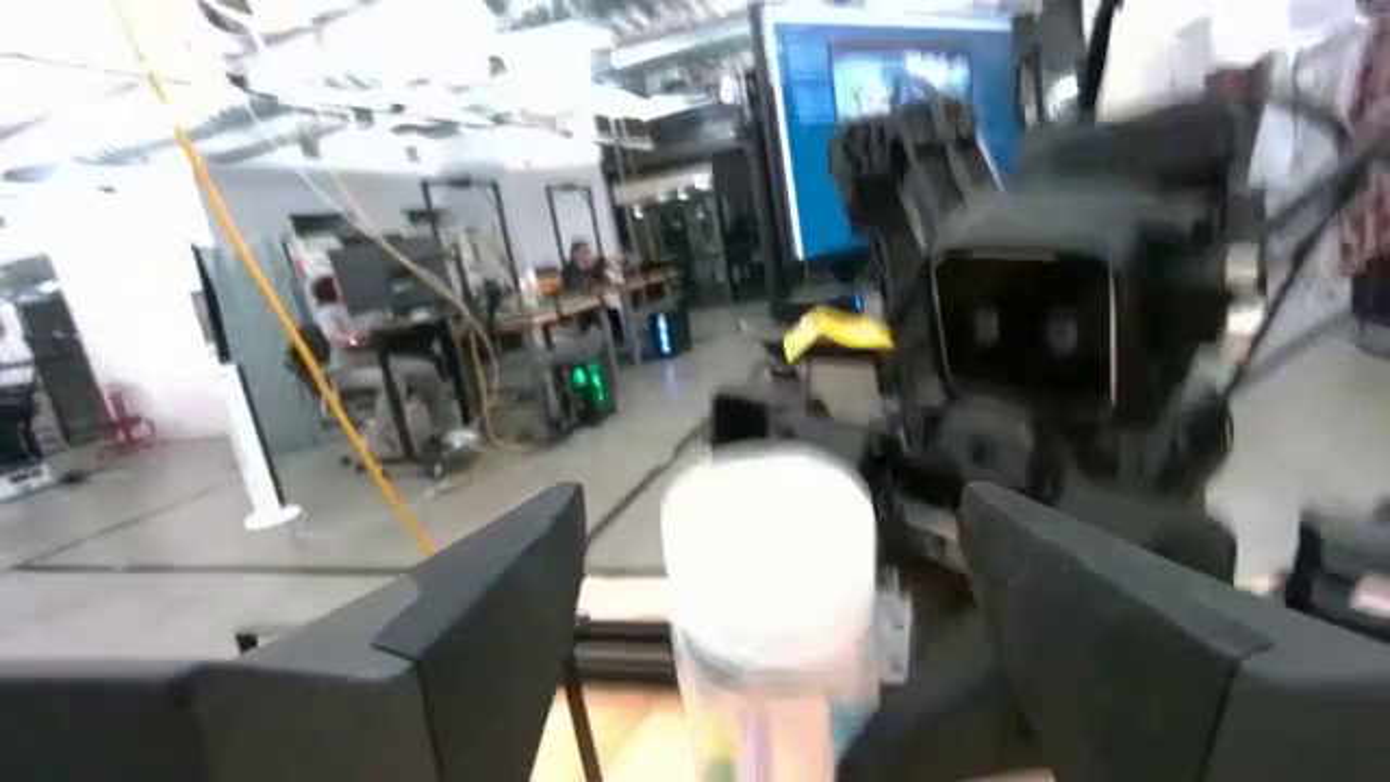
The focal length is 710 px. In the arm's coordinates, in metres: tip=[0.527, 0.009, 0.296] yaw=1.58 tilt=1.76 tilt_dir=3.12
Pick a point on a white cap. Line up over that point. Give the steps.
White cap: pixel (769, 507)
Where the gripper would land: (765, 523)
Gap right in the image: about 0.001 m
Gap up in the image: about 0.003 m
Image right, in the arm's axes = (cos(yaw), sin(yaw)) = (cos(1.58), sin(1.58)) = (-0.009, 1.000)
Image up, in the arm's axes = (-sin(yaw), cos(yaw)) = (-1.000, -0.009)
Move = gap right * image right + gap up * image up = 0.001 * (-0.009, 1.000) + 0.003 * (-1.000, -0.009) = (-0.003, 0.001) m
Goal = tip + move = (0.527, 0.009) + (-0.003, 0.001) = (0.524, 0.010) m
Distance to move = sqrt((-0.003)^2 + 0.001^2) = 0.003 m
Lined up already (within 0.02 m)? 0.003 < 0.02, so yes
